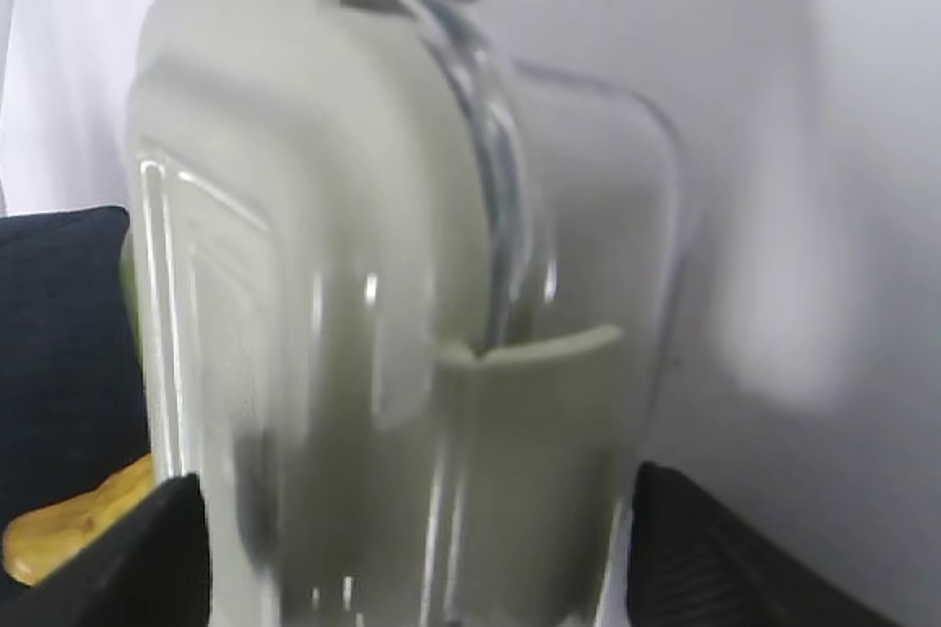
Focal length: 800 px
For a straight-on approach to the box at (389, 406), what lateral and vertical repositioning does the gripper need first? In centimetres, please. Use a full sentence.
Along its own axes, the gripper should go toward the box at (389, 406) by 0.3 cm left and 3.2 cm up.
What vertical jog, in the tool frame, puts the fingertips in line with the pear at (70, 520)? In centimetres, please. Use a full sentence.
The up/down offset of the pear at (70, 520) from the tool axis, in the gripper's frame, is 9.9 cm down.
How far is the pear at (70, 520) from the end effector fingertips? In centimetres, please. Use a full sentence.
The separation between the fingertips and the pear at (70, 520) measures 21.3 cm.
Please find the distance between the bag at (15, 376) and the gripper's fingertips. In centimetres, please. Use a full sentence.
The gap between the jaw tips and the bag at (15, 376) is about 26.2 cm.
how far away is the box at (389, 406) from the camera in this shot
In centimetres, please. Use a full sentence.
Measured from the camera, the box at (389, 406) is 8.7 cm away.
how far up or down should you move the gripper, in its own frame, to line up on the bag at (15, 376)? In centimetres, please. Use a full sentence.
For the arm to point straight at the bag at (15, 376), its up/down shift in gripper coordinates is 6.7 cm down.
